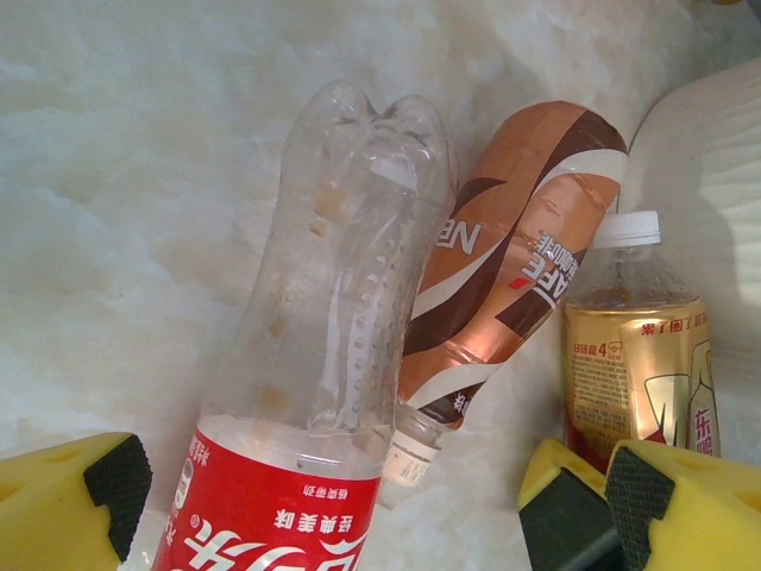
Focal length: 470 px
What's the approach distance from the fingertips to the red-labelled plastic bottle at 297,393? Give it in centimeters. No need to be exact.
approximately 4 cm
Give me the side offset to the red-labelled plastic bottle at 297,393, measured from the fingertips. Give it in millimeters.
left: 22 mm
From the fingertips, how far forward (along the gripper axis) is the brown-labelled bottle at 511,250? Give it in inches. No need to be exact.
approximately 4 in
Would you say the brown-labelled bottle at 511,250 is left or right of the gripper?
right
